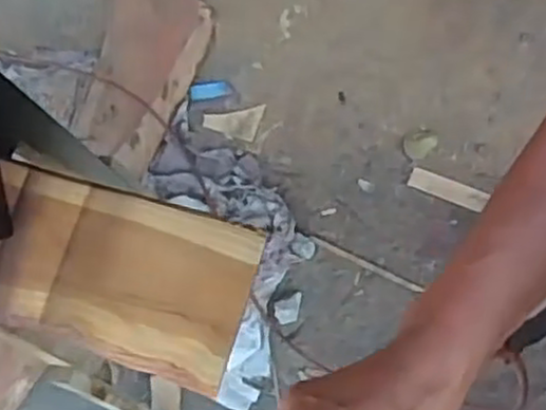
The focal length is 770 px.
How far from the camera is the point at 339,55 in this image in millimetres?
1600

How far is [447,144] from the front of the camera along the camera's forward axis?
4.960ft

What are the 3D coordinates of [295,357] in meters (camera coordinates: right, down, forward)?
(0.042, 0.283, 1.406)

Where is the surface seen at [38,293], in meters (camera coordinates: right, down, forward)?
(-0.214, 0.082, 0.708)

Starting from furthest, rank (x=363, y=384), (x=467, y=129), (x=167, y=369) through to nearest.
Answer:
1. (x=467, y=129)
2. (x=167, y=369)
3. (x=363, y=384)

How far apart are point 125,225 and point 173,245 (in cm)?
5.2

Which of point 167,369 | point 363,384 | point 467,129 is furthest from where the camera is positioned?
point 467,129

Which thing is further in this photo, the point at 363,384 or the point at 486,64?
the point at 486,64

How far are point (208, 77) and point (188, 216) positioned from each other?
0.943 meters

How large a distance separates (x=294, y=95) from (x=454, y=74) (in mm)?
325

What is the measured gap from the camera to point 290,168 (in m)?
1.547

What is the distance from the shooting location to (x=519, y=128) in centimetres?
148.1

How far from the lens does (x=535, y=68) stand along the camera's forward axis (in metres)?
1.500

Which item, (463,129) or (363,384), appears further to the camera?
(463,129)

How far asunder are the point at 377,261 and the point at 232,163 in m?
0.352

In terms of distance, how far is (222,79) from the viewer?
1.617m

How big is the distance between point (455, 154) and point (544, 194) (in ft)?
3.682

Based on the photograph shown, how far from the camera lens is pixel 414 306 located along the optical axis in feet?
1.380

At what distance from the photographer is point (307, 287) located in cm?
146.1

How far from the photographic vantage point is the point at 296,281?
146.6 centimetres

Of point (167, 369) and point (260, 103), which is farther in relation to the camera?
point (260, 103)

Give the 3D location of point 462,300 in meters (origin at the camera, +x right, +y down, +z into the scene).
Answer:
(0.103, 0.052, 0.412)

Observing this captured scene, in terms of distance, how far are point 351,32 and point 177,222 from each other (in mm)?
990
